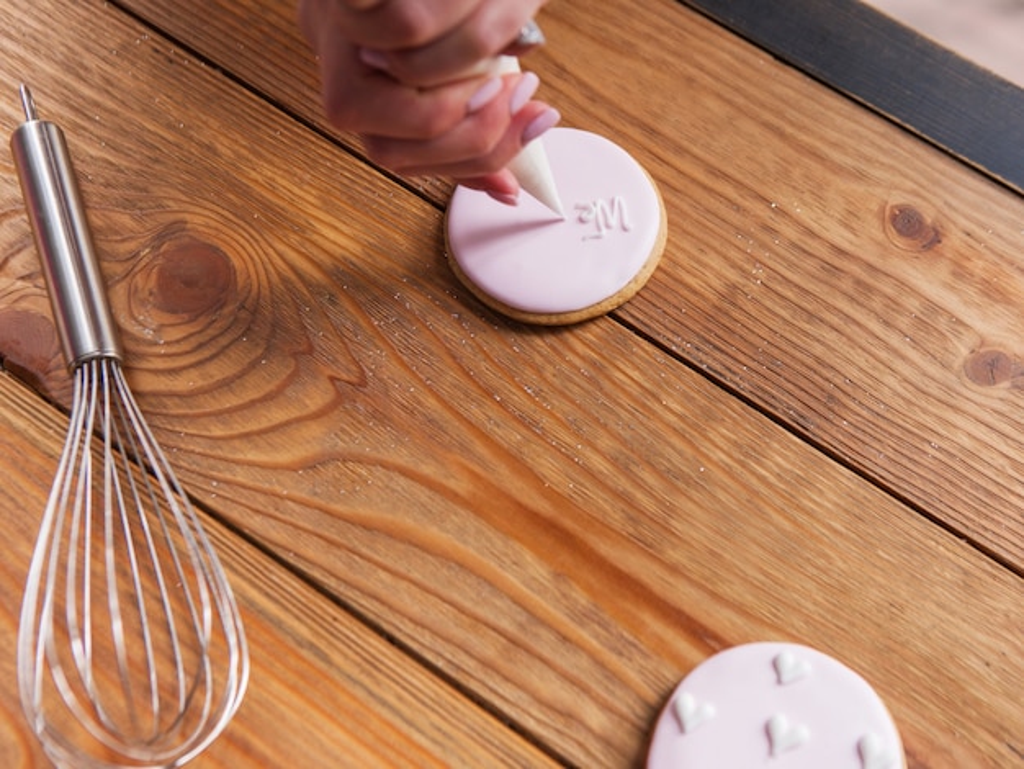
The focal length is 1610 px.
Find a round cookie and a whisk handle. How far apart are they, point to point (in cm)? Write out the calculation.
Round cookie: pixel (560, 246), depth ≈ 56.2 cm
Whisk handle: pixel (64, 239), depth ≈ 55.4 cm
Difference in the image plane ≈ 17.0 cm
Depth difference = 56.2 − 55.4 = 0.8 cm
Distance = √(difference in the image plane² + depth difference²) = √(17.0² + 0.8²) = 17.0 cm
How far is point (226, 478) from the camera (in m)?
0.550
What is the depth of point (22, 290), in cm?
57.3
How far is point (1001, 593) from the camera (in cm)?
53.8
